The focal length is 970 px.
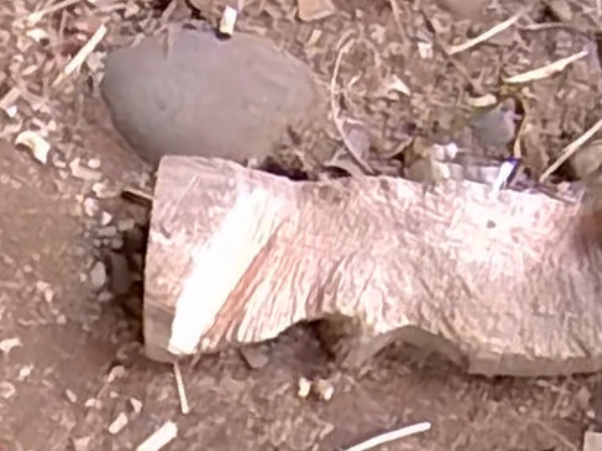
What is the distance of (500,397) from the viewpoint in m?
0.539

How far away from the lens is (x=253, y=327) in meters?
0.527

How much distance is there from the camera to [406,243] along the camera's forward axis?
1.774 feet

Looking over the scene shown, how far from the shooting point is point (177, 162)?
1.779 feet

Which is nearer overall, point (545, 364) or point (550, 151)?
point (545, 364)

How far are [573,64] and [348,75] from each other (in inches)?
6.24

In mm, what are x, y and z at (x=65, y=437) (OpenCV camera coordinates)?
(-125, 112, 521)

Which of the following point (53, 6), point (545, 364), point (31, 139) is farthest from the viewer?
point (53, 6)

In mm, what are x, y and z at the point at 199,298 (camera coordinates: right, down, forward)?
(-55, 39, 526)

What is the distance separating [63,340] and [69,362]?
0.045 ft

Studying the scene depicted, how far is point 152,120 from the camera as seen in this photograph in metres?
0.605

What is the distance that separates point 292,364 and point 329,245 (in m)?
0.070

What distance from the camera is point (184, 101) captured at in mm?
604

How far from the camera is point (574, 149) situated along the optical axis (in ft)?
2.043

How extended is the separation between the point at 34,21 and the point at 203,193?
0.220 metres

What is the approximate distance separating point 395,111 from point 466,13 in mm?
100

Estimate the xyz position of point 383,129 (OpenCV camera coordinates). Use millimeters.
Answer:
(53, -62, 622)

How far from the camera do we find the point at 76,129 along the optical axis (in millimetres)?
613

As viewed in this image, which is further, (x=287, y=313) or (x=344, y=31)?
(x=344, y=31)

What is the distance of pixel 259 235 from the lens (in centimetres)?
54.3

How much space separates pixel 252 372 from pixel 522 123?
0.244 metres

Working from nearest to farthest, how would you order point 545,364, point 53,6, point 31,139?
point 545,364 → point 31,139 → point 53,6

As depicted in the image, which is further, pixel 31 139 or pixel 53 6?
pixel 53 6
